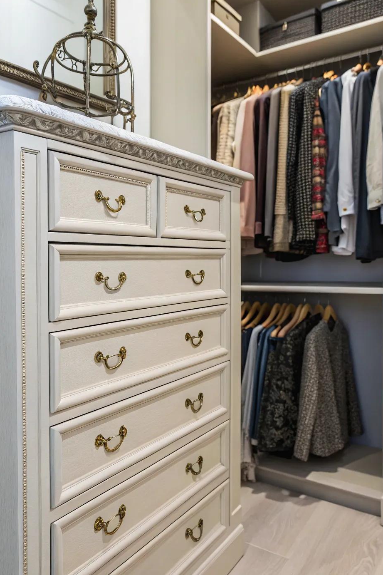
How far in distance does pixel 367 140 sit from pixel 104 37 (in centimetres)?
116

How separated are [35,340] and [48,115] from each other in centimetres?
42

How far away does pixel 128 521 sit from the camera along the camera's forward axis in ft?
3.45

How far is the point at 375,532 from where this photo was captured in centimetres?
170

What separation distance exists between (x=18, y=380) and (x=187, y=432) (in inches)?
22.9

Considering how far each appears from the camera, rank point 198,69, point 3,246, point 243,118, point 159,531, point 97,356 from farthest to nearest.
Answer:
point 243,118
point 198,69
point 159,531
point 97,356
point 3,246

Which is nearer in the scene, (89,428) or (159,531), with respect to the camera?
(89,428)

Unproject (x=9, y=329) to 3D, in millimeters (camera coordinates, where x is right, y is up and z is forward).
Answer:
(-330, -76, 801)

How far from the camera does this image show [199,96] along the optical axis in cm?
163

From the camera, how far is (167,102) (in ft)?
5.60

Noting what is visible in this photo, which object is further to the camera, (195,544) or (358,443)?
(358,443)

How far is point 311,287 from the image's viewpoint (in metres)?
1.96

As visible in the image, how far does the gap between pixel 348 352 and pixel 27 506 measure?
5.94 ft

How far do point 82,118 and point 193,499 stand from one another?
105cm

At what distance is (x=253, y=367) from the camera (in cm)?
206

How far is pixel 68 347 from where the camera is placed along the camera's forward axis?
2.92 feet

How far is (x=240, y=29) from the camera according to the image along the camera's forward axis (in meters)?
2.24

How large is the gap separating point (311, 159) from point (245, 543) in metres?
1.56

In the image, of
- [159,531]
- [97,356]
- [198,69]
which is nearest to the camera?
[97,356]

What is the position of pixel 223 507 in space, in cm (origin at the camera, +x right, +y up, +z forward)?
(10, -71, 144)

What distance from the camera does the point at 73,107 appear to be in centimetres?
132

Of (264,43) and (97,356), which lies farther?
(264,43)

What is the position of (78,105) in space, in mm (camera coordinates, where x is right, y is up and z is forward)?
(-362, 583, 1396)
